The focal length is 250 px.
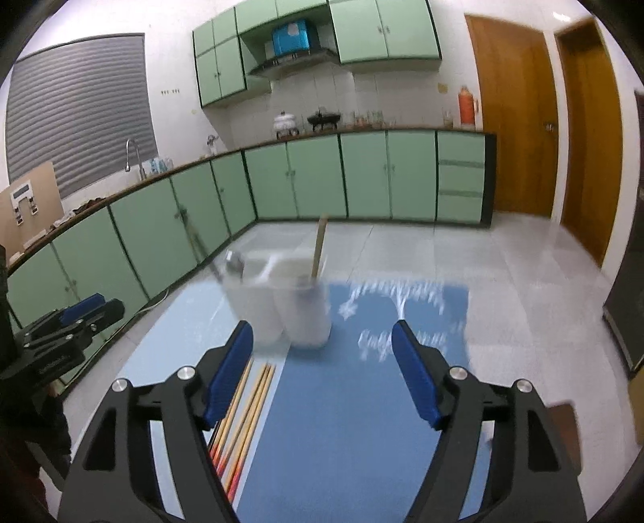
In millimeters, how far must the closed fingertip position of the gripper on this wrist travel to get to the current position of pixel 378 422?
191

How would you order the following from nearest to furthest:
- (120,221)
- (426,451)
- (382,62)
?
(426,451) < (120,221) < (382,62)

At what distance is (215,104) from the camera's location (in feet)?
6.728

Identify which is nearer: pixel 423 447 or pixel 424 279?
pixel 423 447

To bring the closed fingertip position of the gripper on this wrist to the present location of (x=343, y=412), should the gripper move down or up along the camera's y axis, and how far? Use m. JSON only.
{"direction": "down", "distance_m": 0.141}

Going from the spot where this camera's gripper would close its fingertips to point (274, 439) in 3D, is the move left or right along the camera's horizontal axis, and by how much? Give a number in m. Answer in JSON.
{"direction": "left", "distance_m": 0.058}

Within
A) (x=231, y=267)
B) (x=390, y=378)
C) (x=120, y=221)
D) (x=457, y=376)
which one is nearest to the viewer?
(x=457, y=376)

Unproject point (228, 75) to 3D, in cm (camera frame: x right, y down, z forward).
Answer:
(-91.0, -181.7, 174.3)

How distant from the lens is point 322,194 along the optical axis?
6.667ft

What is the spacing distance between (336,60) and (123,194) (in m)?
2.026

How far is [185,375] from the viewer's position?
0.068 metres

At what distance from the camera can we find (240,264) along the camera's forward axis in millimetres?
361

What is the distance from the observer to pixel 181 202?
149.3 centimetres

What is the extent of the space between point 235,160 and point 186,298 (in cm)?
186.6

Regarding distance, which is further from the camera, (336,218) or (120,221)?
(336,218)

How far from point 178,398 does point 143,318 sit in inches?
66.42

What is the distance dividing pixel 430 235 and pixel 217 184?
1.728 m

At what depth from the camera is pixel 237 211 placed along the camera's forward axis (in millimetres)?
2104

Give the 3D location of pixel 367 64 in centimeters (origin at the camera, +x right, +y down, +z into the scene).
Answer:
(36.0, -159.1, 147.7)

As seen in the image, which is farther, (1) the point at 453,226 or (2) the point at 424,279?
(1) the point at 453,226

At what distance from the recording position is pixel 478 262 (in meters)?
1.325

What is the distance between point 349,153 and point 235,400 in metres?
1.832

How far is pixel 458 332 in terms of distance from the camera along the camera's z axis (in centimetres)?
34.1

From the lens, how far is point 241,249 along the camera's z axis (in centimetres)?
193.6

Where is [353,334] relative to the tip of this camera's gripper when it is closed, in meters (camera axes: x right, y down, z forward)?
(0.045, 0.073, 0.234)

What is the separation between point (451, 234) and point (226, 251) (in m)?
1.806

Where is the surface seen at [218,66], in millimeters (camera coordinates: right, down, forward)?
(-1036, -1961, 1699)
